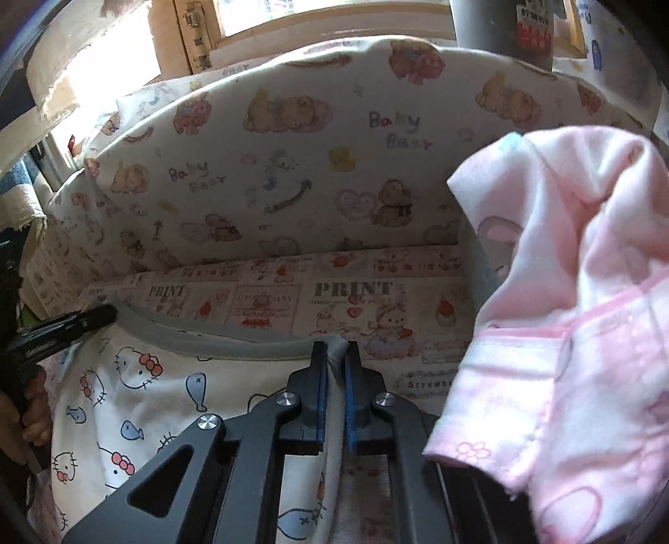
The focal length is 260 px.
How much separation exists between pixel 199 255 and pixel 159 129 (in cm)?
11.8

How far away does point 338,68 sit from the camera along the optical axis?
0.317ft

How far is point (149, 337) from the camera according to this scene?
0.167 meters

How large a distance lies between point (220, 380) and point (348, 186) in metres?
0.143

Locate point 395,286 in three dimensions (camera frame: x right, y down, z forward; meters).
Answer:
(0.040, 0.002, 0.169)

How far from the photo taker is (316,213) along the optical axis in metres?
0.172

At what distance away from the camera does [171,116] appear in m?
0.112

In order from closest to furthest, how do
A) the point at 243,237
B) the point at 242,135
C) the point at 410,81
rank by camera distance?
the point at 410,81, the point at 242,135, the point at 243,237

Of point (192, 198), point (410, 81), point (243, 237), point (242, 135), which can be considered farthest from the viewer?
point (243, 237)

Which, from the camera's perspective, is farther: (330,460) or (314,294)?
(314,294)

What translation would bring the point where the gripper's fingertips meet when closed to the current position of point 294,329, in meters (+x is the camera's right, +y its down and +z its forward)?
(-0.026, -0.007, 0.031)

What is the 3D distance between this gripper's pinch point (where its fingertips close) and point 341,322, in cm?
3.1

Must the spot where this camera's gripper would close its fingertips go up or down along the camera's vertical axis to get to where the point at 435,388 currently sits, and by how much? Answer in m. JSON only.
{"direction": "down", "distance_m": 0.019}

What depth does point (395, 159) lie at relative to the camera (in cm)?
13.6

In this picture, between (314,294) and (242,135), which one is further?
(314,294)

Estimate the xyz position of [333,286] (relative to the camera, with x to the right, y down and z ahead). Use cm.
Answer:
(-0.1, 0.2, 17.8)

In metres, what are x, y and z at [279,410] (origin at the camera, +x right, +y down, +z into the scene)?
(-0.017, 0.039, 0.071)

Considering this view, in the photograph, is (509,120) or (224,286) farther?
(224,286)

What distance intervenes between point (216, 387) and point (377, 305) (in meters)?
0.113

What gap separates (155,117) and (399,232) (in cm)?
19.4

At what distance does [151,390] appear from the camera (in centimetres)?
13.4

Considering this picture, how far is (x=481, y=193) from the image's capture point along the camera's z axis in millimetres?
66

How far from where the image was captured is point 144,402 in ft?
0.414

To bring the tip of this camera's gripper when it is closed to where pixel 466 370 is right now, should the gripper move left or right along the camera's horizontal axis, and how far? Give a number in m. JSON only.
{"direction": "right", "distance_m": 0.033}

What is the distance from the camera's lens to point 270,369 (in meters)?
0.138

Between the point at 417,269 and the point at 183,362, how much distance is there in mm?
176

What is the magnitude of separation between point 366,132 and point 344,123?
0.044 feet
